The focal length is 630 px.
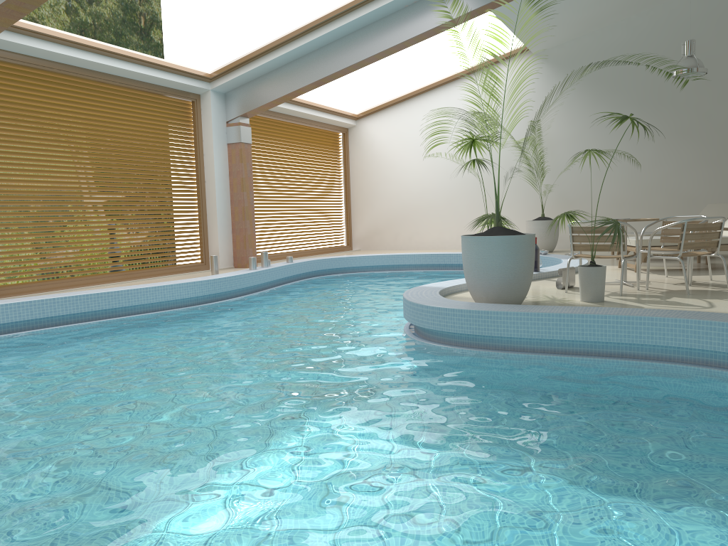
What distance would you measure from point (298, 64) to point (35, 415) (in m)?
7.85

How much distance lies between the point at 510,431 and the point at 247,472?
1327 millimetres

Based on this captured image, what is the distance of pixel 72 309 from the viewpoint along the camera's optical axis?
7034 mm

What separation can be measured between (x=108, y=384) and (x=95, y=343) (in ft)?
5.60

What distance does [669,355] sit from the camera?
4.52 meters

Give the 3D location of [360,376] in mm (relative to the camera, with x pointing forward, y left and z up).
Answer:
(4390, 27, -720)

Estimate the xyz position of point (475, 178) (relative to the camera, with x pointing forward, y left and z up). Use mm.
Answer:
(14203, -2507, 2122)

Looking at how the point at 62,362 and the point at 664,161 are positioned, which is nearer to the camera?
the point at 62,362

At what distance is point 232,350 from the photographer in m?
5.42

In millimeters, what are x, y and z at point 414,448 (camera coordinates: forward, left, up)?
(3009, -243, -837)

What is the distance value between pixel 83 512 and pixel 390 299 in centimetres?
607

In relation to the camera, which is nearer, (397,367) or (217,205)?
(397,367)

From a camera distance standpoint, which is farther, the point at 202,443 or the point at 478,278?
the point at 478,278

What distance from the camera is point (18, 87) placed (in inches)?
318

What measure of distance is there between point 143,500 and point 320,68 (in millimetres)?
8650

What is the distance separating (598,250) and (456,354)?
229 cm

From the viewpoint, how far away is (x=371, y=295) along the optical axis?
28.9 ft

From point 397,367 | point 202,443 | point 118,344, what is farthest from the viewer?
point 118,344

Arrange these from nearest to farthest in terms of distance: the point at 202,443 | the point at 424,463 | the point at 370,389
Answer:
1. the point at 424,463
2. the point at 202,443
3. the point at 370,389

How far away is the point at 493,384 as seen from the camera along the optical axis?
161 inches

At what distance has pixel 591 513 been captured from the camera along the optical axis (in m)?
2.31

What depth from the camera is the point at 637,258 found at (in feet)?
21.1

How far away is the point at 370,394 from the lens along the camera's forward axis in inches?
155
